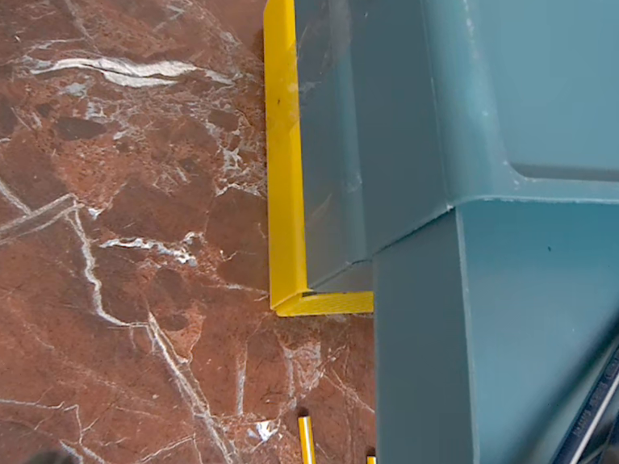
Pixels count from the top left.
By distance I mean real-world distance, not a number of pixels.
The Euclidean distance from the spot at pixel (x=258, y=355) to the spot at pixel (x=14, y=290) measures 14 centimeters.
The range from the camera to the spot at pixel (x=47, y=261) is 32 centimeters.
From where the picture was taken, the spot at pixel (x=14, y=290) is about 31 centimeters away.
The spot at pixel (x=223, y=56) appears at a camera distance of 38 centimeters.
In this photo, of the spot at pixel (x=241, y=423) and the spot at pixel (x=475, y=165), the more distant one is the spot at pixel (x=241, y=423).
